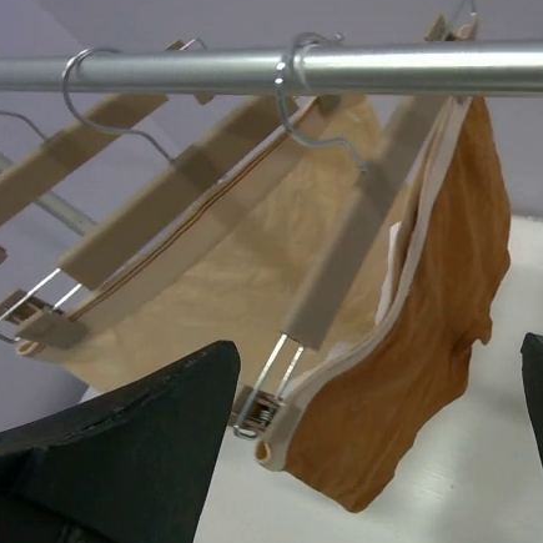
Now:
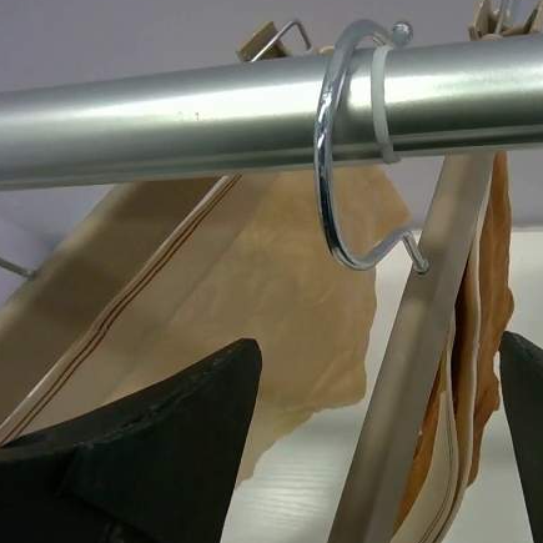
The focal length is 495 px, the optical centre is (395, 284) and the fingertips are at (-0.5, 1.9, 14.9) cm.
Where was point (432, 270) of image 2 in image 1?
[370, 173]
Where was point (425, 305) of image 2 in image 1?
[364, 192]
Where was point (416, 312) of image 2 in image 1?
[355, 195]
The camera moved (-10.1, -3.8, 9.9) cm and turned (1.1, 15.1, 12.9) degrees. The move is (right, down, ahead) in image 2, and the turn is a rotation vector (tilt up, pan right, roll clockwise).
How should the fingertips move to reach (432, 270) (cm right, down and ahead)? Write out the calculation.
Match in image 1: (370, 173)
Lens distortion: small
Corrected for the turn = (370, 173) rotated by (-1.1, -15.1, -12.9) degrees = (211, 201)
Disparity in x = 211 - 432 = -221 px
Pixels from centre = 211 - 395 = -184 px
Depth = (focal length * move right - pixels from centre * move ahead) / disparity = (495 * (-10.1) - (-184) * 9.9) / (-221) = (-4999.5 - (-1821.6)) / (-221) = -3177.9 / (-221) = 14.4 cm
Right of the camera = (x - centre x) * depth / focal length = (432 - 395) * 14.4 / 495 = 1.1 cm
Down from the camera = (y - centre y) * depth / focal length = (270 - 284) * 14.4 / 495 = -0.4 cm
Offset = (right, down, depth) - fingertips = (1.1, -0.4, 14.4) - (-0.5, 1.9, 14.9) = (1.6, -2.3, -0.5) cm
If I closed now, would that point be between the fingertips? no
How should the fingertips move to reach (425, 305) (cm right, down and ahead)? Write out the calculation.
Match in image 1: (364, 192)
Lens distortion: small
Corrected for the turn = (364, 192) rotated by (-1.1, -15.1, -12.9) degrees = (209, 222)
Disparity in x = 209 - 425 = -216 px
Pixels from centre = 209 - 395 = -186 px
Depth = (focal length * move right - pixels from centre * move ahead) / disparity = (495 * (-10.1) - (-186) * 9.9) / (-216) = (-4999.5 - (-1841.4)) / (-216) = -3158.1 / (-216) = 14.6 cm
Right of the camera = (x - centre x) * depth / focal length = (425 - 395) * 14.6 / 495 = 0.9 cm
Down from the camera = (y - centre y) * depth / focal length = (305 - 284) * 14.6 / 495 = 0.6 cm
Offset = (right, down, depth) - fingertips = (0.9, 0.6, 14.6) - (-0.5, 1.9, 14.9) = (1.4, -1.3, -0.3) cm
If I closed now, would that point be between the fingertips? maybe
